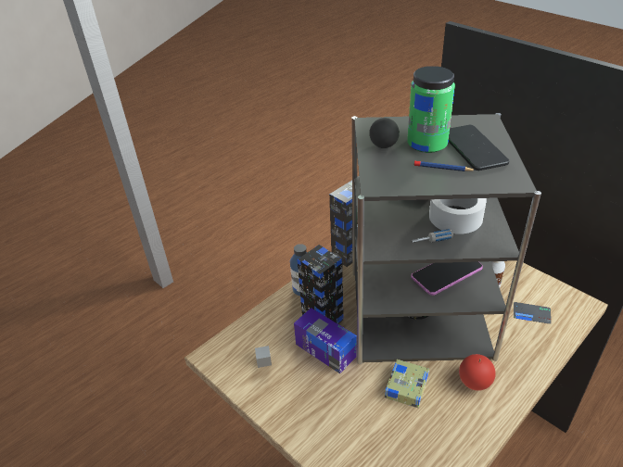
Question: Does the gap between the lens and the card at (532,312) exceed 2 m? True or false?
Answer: false

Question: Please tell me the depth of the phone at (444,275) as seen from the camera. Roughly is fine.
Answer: approximately 1.2 m

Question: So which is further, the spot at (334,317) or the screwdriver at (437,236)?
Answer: the spot at (334,317)

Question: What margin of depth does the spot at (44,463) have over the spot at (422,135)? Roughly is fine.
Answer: approximately 0.9 m

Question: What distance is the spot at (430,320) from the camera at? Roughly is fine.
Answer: approximately 1.3 m

